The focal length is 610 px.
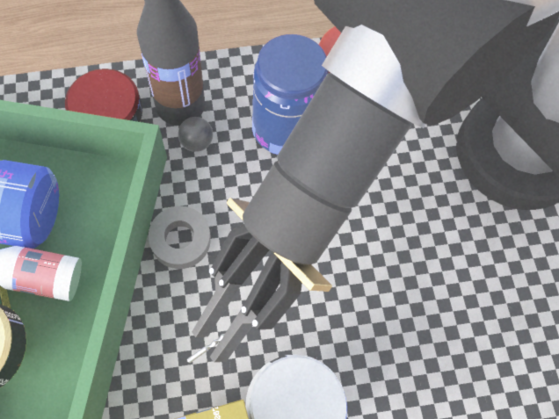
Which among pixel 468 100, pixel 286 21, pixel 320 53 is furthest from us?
pixel 286 21

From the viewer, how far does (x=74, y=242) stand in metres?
0.65

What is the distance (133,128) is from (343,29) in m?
0.29

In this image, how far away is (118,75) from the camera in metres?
0.69

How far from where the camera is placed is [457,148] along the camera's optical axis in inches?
28.14

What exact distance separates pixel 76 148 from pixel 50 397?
273mm

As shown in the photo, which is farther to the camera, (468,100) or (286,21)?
(286,21)

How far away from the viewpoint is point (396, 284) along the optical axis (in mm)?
659

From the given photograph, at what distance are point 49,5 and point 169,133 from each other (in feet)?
3.74

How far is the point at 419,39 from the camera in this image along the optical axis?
36.5 cm

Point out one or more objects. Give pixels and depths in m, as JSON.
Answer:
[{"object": "bottle", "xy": [31, 270], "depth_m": 0.575}]

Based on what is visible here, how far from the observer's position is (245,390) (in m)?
0.61

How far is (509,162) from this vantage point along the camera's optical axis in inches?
26.69

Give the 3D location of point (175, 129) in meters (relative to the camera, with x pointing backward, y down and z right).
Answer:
(-0.712, -0.095, -0.123)

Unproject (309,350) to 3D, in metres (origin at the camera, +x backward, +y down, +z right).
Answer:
(-0.627, 0.145, 0.031)

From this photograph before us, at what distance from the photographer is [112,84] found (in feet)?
2.26

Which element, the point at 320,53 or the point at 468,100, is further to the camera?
the point at 320,53

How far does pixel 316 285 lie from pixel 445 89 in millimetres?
157
